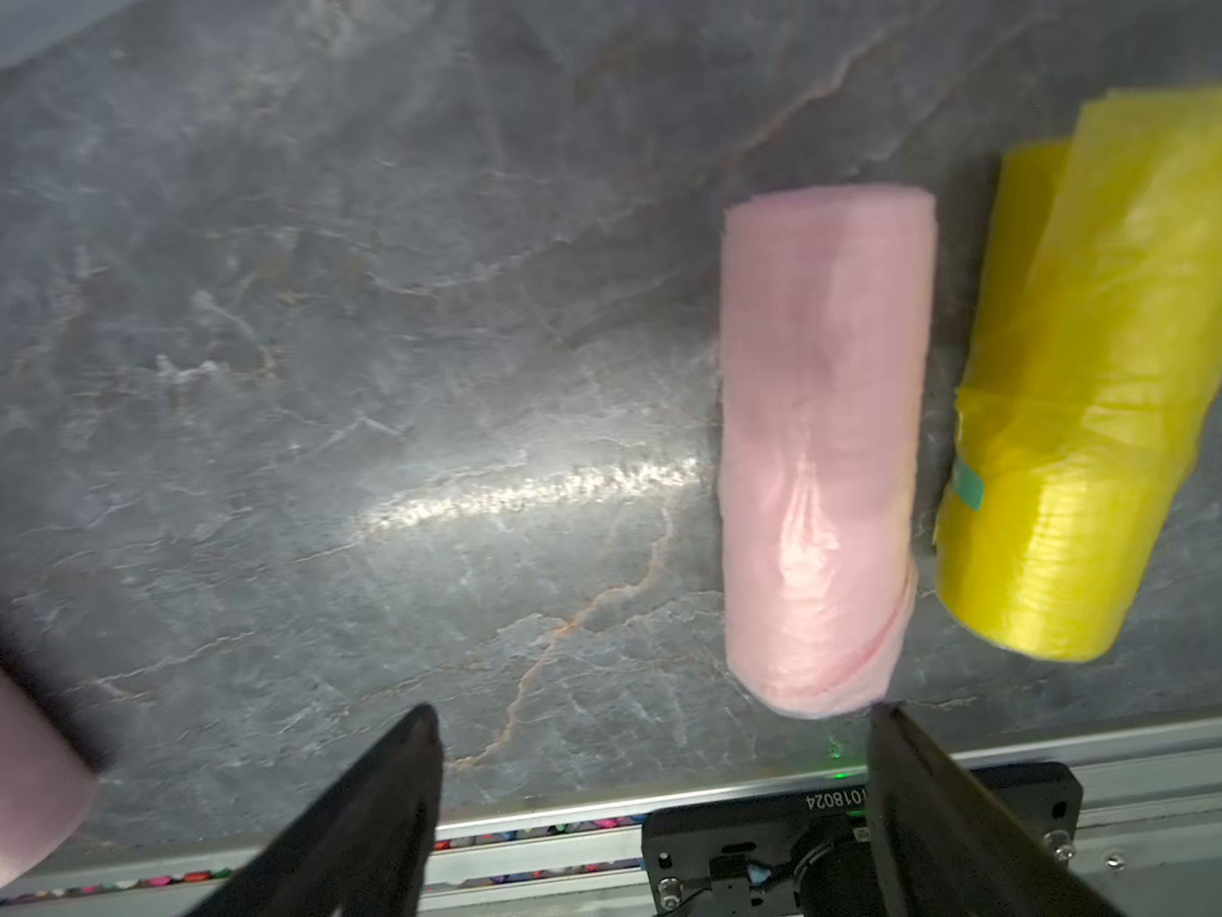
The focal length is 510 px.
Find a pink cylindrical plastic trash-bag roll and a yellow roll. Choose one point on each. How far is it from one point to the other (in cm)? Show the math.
Pink cylindrical plastic trash-bag roll: at (825, 253), depth ≈ 11.0 cm
Yellow roll: at (1142, 218), depth ≈ 10.4 cm
Difference across the image ≈ 6.3 cm
Depth difference = 11.0 − 10.4 = 0.6 cm
Total distance = √(difference across the image² + depth difference²) = √(6.3² + 0.6²) = 6.3 cm
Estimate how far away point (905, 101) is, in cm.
13.7
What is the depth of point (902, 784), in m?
0.08
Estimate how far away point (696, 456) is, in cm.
17.2
